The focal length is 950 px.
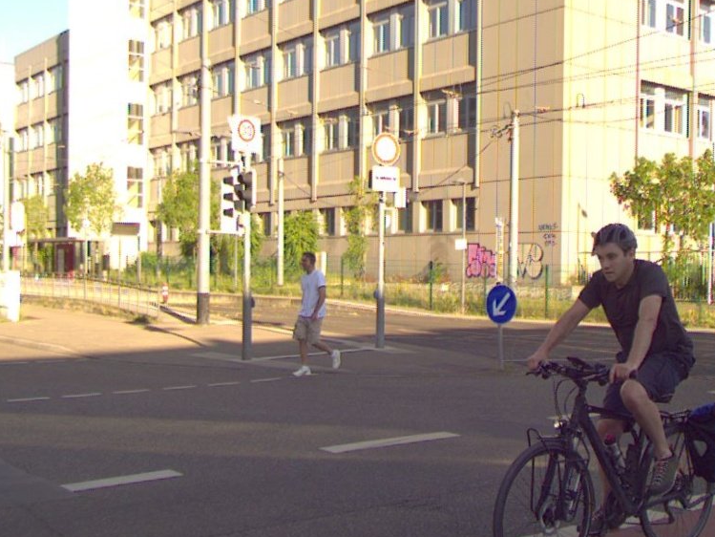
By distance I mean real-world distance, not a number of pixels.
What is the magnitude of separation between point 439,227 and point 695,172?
19.3 meters

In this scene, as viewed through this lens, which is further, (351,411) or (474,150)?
(474,150)

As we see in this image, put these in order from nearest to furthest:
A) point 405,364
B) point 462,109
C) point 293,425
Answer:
point 293,425 < point 405,364 < point 462,109

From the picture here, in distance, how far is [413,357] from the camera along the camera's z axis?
15912 millimetres

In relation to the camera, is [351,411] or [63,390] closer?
[351,411]

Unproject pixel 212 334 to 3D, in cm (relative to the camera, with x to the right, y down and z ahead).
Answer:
(-324, 142, 2111)

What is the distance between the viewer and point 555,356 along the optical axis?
4.97m

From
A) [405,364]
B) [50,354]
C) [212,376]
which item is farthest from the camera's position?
[50,354]

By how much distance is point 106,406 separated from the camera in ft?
35.3

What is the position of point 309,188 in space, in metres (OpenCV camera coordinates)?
(-2.76, -4.42, 54.82)

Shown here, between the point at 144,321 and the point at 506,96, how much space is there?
22900 millimetres

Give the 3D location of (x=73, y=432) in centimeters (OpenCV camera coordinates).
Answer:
(-270, 150, 898)

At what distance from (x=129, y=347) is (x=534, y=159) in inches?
1058

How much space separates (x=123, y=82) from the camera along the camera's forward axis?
70.7 metres

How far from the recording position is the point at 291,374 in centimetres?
1400

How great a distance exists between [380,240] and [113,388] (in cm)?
3785

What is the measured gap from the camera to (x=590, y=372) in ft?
15.8

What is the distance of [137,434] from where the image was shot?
8.91 metres

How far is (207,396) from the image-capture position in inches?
455

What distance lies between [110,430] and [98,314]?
2045 centimetres

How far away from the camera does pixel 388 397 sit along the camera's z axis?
1144cm

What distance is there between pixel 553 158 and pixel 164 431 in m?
33.8

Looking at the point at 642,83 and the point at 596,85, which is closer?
the point at 596,85
